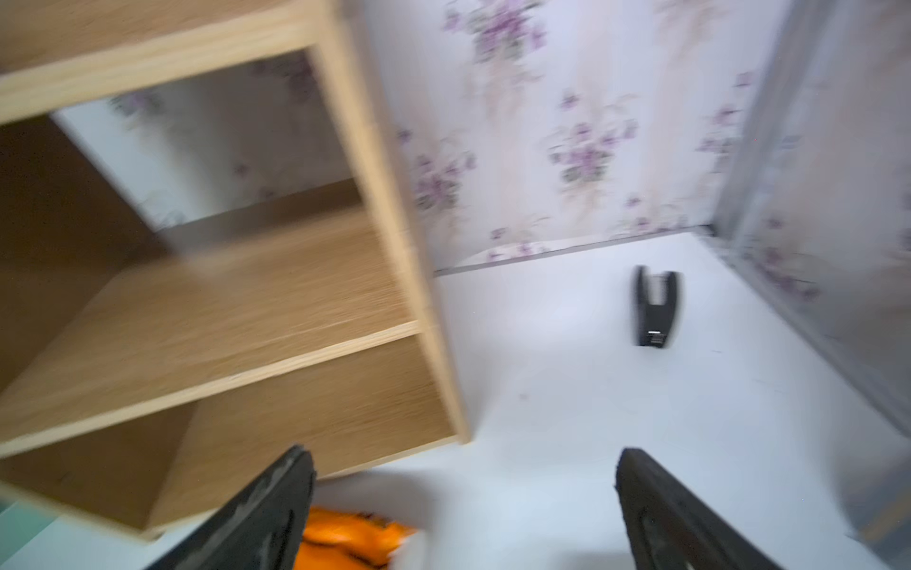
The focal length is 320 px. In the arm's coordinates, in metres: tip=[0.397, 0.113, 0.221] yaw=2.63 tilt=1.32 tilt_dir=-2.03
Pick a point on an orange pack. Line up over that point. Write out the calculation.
Orange pack: pixel (346, 537)
Spot straight below the gripper: below the image
Offset right in the image ≈ -0.105 m
Offset up in the image ≈ 0.019 m
Image right, in the arm's axes = (cos(yaw), sin(yaw)) = (cos(2.63), sin(2.63)) = (-0.872, 0.490)
Image up, in the arm's axes = (-sin(yaw), cos(yaw)) = (-0.490, -0.872)
Move = offset right × image right + offset up × image up = -0.105 × (-0.872, 0.490) + 0.019 × (-0.490, -0.872) = (0.082, -0.068) m
Target = tip + move = (0.397, 0.113) + (0.082, -0.068) = (0.479, 0.045) m
Length of the move = √(0.082² + (-0.068)²) = 0.107 m
Lined up already (within 0.02 m)? 0.107 ≥ 0.02, so no
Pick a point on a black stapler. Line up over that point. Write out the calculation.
Black stapler: pixel (656, 311)
Spot straight below the gripper: below the image
Offset right in the image ≈ 0.193 m
Offset up in the image ≈ 0.221 m
Image right, in the arm's axes = (cos(yaw), sin(yaw)) = (cos(2.63), sin(2.63)) = (-0.872, 0.490)
Image up, in the arm's axes = (-sin(yaw), cos(yaw)) = (-0.490, -0.872)
Move = offset right × image right + offset up × image up = 0.193 × (-0.872, 0.490) + 0.221 × (-0.490, -0.872) = (-0.277, -0.098) m
Target = tip + move = (0.397, 0.113) + (-0.277, -0.098) = (0.120, 0.015) m
Length of the move = √((-0.277)² + (-0.098)²) = 0.294 m
Lined up already (within 0.02 m)? 0.294 ≥ 0.02, so no
